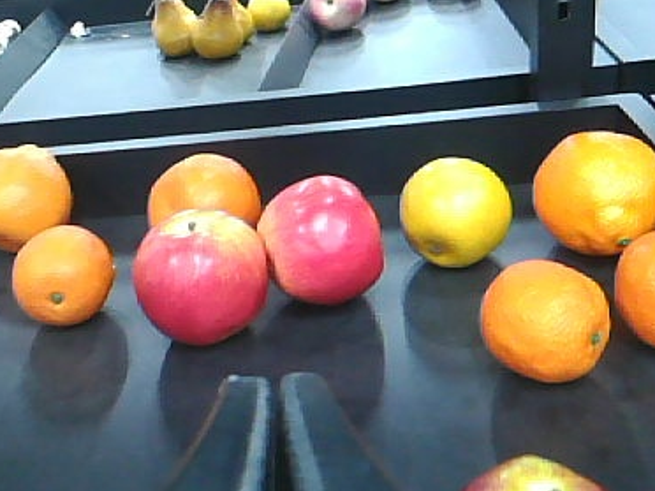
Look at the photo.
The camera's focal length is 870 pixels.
- Width of the yellow fruit @ (x=456, y=212) greater than 0.065 m? Write 1 for yes and 0 for no.
= 1
- what is distance of the yellow fruit @ (x=456, y=212) to the camera
Give it in m. Just the number.
= 0.638
